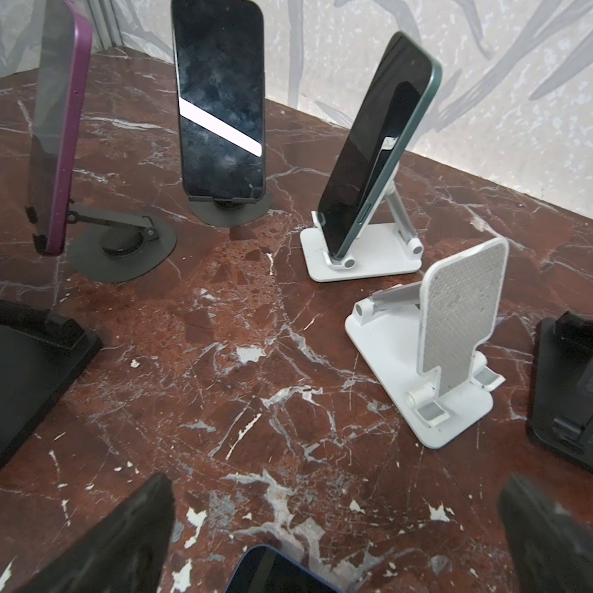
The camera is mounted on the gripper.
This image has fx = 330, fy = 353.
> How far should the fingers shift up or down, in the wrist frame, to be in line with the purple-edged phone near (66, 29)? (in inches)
5.1 in up
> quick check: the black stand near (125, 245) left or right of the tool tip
Left
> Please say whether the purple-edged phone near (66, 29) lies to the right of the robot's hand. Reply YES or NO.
NO
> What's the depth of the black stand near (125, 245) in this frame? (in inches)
11.5 in
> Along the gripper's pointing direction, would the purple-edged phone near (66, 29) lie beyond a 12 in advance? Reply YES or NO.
NO
